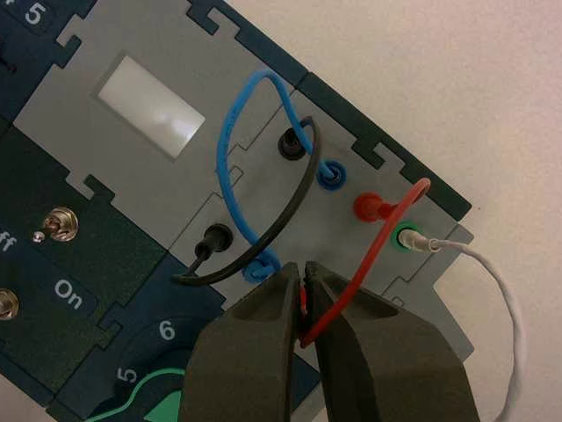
### depth from camera for the spot at [504, 165]
Tell me briefly.
Around 25.3 cm.

### depth from camera for the spot at [256, 51]
Tell me briefly.
Around 17.0 cm.

### depth from camera for the spot at [51, 144]
Tell me briefly.
Around 17.9 cm.

### depth from camera for the spot at [4, 118]
Tell me briefly.
Around 17.9 cm.

